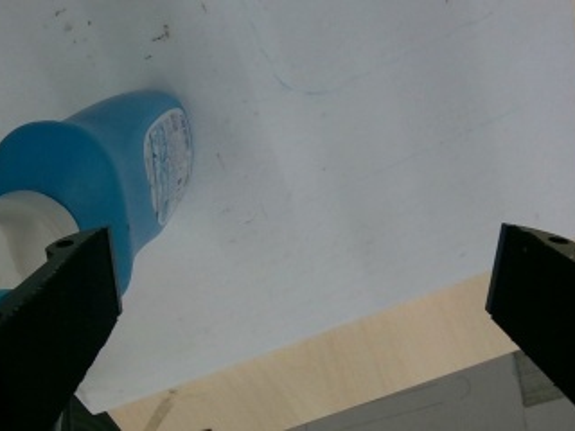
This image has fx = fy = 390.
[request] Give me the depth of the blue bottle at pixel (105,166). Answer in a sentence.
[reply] The blue bottle at pixel (105,166) is at a depth of 13.9 centimetres.
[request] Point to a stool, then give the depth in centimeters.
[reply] This image doesn't seem to have a stool in it.
